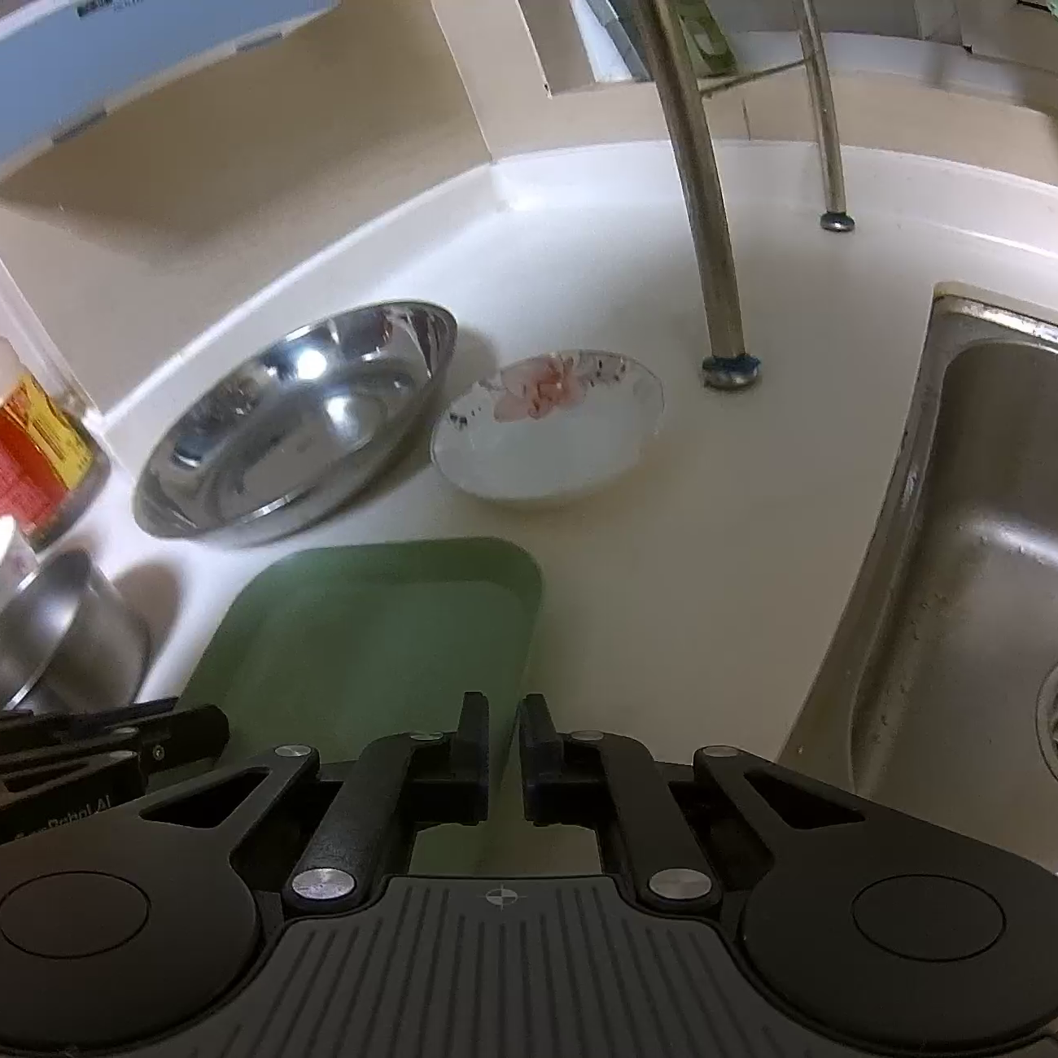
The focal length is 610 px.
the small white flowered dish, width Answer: About 4.0 inches.
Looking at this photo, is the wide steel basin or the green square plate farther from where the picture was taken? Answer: The wide steel basin.
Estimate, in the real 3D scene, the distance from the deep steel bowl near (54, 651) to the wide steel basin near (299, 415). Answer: About 8.3 inches.
